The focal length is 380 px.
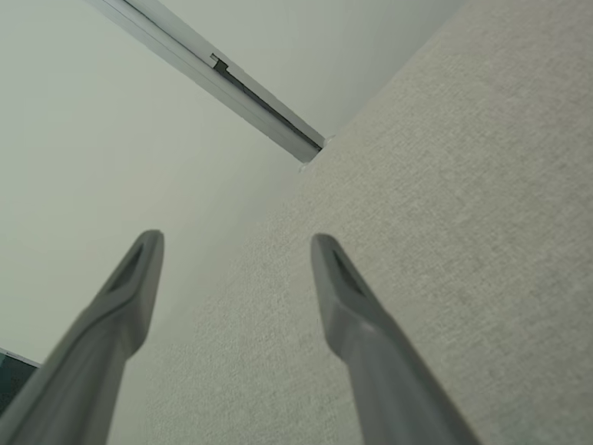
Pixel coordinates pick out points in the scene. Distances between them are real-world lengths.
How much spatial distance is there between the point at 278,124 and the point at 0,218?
644 mm

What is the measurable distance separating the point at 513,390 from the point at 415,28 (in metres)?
0.614

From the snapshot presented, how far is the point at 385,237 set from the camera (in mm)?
260

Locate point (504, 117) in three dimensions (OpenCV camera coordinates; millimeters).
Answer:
(123, -63, 242)

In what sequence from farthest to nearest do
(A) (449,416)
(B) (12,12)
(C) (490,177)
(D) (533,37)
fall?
(B) (12,12) → (D) (533,37) → (C) (490,177) → (A) (449,416)

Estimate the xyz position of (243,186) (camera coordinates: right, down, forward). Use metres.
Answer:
(-0.109, -0.074, 0.760)

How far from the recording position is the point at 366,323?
0.080 m

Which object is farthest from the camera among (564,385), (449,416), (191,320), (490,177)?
(191,320)

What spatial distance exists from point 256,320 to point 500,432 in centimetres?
20.0

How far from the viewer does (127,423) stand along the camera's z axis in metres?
0.412

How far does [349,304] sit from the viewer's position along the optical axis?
0.084m

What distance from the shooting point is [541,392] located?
0.154 m

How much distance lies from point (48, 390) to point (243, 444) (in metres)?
0.229

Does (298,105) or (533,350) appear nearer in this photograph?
(533,350)

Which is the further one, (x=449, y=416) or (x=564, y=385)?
(x=564, y=385)

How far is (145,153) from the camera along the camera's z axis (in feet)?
2.290

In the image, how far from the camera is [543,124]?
217mm

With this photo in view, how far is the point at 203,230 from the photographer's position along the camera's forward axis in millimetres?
811

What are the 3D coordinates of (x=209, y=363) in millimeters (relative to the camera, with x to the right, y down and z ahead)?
(-81, 132, 342)

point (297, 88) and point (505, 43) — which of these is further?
point (297, 88)

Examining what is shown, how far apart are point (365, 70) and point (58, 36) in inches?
20.49

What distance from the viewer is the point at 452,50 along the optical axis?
1.101 feet

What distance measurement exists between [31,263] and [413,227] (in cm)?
91.0
